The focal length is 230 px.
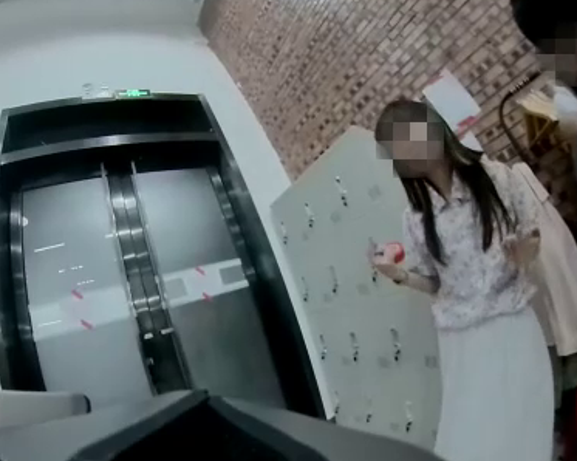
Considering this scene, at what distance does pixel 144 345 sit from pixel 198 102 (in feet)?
7.777

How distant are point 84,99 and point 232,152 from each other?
1439mm

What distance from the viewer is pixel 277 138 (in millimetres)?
2417

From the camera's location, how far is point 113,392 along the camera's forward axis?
94.5 centimetres

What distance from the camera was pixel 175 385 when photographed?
1179 millimetres

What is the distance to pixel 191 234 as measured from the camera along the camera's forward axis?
1728mm

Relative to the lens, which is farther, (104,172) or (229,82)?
(229,82)

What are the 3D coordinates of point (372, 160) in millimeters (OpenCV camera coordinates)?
(446, -370, 1285)

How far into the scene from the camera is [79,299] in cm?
105.5

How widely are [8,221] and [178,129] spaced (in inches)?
68.04

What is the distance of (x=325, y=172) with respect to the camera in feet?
4.986

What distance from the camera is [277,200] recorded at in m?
1.888

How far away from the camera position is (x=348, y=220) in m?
1.436

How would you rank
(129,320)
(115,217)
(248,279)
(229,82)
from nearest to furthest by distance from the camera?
(129,320), (115,217), (248,279), (229,82)

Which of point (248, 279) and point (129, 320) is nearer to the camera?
point (129, 320)

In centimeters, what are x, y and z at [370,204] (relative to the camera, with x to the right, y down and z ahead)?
(44.3, -14.1, 132.5)

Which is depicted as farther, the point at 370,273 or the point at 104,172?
the point at 104,172

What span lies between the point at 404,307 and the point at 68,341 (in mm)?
1994

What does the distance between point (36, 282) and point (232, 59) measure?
3.307 metres

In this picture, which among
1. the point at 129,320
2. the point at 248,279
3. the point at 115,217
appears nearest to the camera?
the point at 129,320

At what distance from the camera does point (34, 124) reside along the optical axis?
1183mm

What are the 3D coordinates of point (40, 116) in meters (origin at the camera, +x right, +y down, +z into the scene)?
(-1.932, -1.112, 1.193)

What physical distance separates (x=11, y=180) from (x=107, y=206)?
83.3 centimetres
